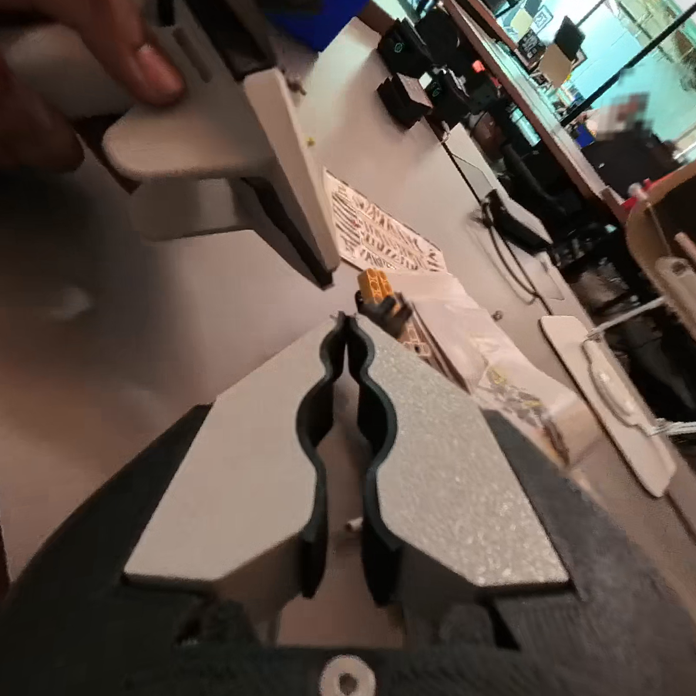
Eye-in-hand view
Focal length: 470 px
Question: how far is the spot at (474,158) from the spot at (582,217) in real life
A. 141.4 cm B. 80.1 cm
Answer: A.

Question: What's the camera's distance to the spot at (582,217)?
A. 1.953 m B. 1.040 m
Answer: A.

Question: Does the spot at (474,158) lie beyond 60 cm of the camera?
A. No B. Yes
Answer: B.

